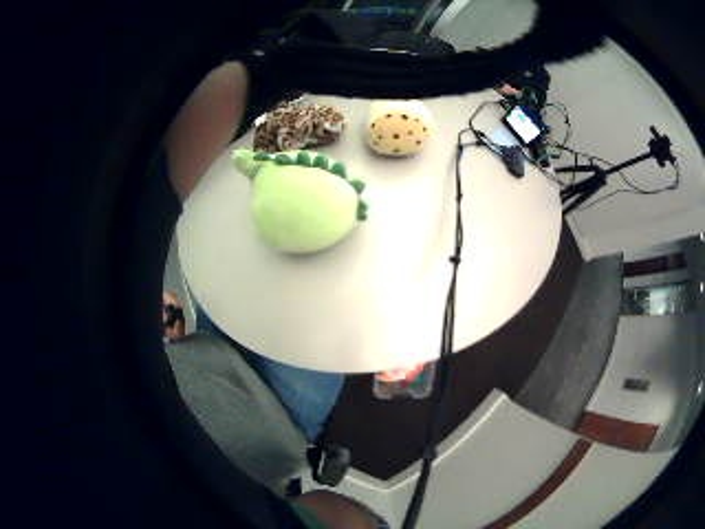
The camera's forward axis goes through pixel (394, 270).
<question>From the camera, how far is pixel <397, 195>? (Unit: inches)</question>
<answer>~9.7 in.</answer>
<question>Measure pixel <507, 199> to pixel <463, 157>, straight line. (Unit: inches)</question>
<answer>~5.1 in.</answer>
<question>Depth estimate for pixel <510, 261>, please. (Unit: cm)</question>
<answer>~26.0 cm.</answer>
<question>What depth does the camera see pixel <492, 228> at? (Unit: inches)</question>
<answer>~10.5 in.</answer>
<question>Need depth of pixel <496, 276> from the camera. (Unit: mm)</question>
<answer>~251 mm.</answer>
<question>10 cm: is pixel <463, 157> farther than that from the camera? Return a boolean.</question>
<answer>True</answer>
